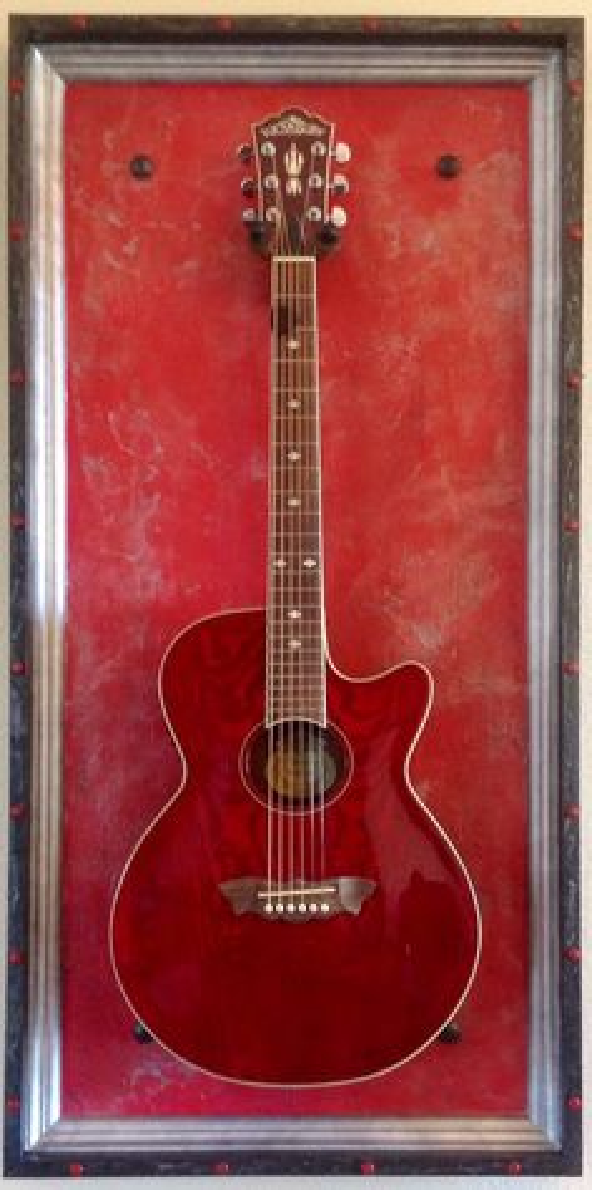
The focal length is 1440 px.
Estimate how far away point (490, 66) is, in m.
1.579
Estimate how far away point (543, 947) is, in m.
1.585
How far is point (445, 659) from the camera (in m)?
1.597
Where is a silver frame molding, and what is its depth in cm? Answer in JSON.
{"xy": [53, 576], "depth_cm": 159.0}
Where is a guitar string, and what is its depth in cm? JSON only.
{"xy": [284, 556], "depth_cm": 148.4}
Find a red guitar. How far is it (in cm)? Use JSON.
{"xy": [292, 766], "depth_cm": 148.0}
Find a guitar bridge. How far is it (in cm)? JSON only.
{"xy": [297, 897], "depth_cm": 146.8}
